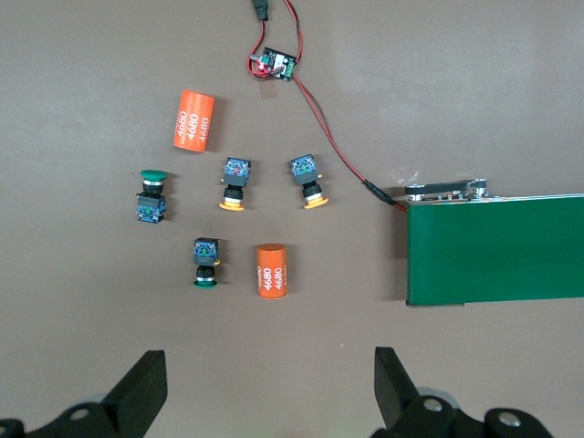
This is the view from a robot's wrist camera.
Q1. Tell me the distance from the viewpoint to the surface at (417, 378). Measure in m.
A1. 0.617 m.

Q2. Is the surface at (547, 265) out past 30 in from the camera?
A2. Nope.

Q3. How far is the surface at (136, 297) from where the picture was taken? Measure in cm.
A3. 60.5 cm.

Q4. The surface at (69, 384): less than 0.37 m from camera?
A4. Nope.

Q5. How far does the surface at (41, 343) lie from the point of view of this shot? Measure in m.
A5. 0.629 m.

